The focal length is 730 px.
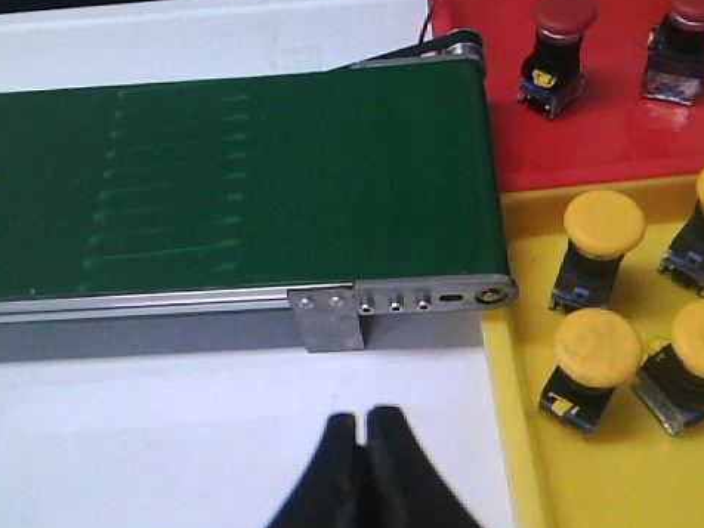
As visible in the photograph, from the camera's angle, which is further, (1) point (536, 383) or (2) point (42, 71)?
(2) point (42, 71)

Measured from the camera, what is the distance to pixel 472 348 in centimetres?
41.1

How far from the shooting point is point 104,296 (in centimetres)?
36.9

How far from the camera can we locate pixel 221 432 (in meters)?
0.400

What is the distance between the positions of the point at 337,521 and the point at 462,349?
33.7 centimetres

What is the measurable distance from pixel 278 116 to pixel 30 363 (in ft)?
0.678

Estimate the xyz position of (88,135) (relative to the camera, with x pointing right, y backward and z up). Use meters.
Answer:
(-0.153, -0.427, 0.075)

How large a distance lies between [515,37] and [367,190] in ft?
0.730

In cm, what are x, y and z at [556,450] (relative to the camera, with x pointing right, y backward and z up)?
(10.5, -37.3, -9.5)

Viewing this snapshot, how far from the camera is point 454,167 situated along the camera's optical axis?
1.280 feet

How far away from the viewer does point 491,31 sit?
0.541 metres

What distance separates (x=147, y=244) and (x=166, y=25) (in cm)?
27.0

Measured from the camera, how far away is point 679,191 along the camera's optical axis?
1.387 feet

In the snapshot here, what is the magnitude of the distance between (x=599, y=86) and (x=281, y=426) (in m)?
0.314

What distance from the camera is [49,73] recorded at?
564mm

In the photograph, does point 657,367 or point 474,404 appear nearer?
point 657,367

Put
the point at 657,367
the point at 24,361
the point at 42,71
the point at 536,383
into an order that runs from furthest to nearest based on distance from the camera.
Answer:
the point at 42,71 → the point at 24,361 → the point at 536,383 → the point at 657,367

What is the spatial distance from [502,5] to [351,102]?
0.664 ft

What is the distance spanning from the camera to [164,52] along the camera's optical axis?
1.858ft

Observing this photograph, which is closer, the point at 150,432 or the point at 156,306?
the point at 156,306

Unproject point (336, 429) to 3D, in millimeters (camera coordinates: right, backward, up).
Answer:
(-2, -105, -24)

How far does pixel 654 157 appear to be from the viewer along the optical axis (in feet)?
1.526

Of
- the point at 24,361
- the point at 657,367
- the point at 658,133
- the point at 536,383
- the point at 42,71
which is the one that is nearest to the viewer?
the point at 657,367
